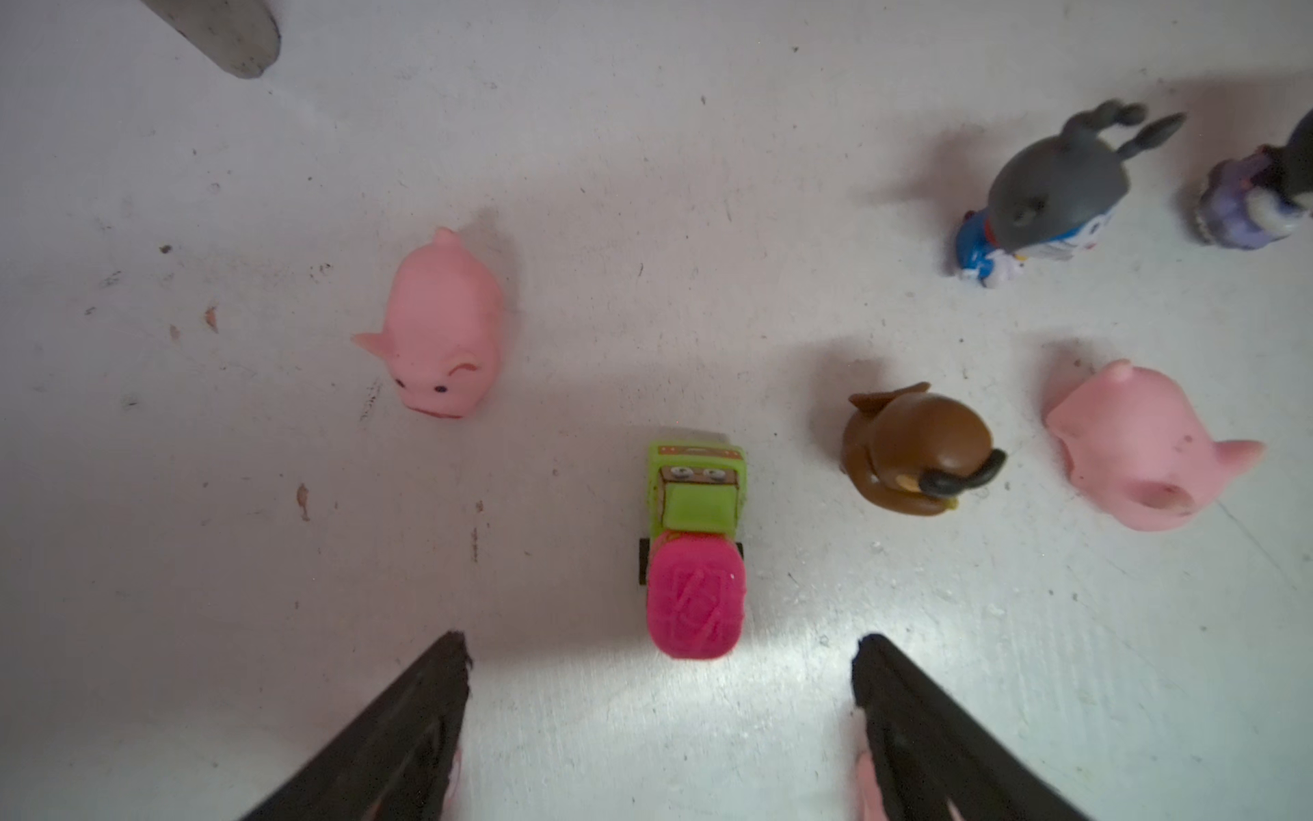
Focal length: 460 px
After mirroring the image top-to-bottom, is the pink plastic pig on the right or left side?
Left.

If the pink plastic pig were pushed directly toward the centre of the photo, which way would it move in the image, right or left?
Right.

